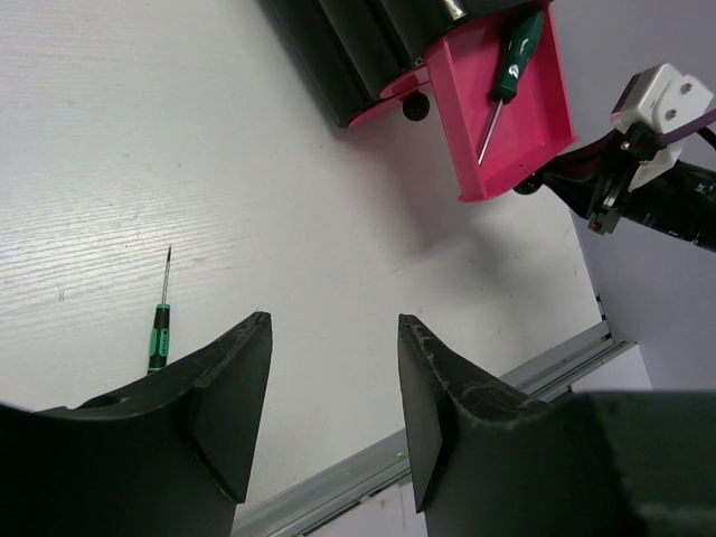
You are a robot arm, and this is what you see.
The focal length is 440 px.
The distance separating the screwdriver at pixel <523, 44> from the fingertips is 0.346 m.
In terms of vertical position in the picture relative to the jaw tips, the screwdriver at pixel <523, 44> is further up.
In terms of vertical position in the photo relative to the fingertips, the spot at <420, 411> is further down.
